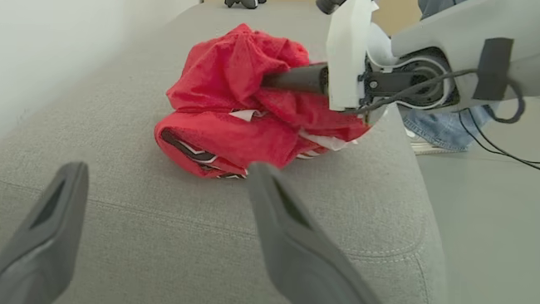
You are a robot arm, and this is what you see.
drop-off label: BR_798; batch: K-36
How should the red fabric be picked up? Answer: Pinch a fold and lift gently
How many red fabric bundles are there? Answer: Just one
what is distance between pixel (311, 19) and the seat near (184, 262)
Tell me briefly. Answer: Roughly 82.8 cm.
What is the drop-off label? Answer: BR_798
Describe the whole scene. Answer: A crumpled red fabric item with some white and black trim lies on a grey upholstered surface. A white and grey robot arm reaches in from the right and touches it, while two dark gripper fingers show in the foreground. Part of someone's blue jeans is visible on the right.
